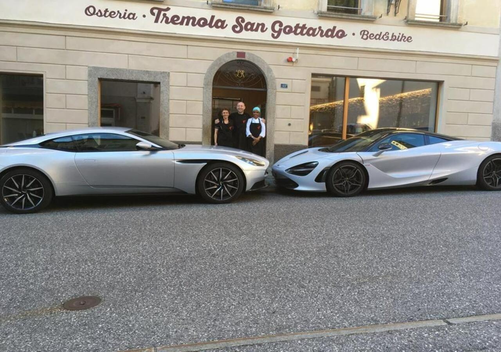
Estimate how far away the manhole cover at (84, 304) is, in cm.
285.9
